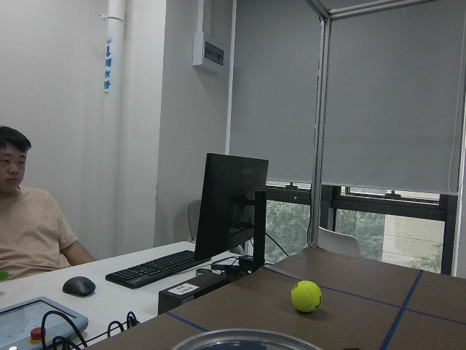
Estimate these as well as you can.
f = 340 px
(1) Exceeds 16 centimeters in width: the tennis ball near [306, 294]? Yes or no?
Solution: no
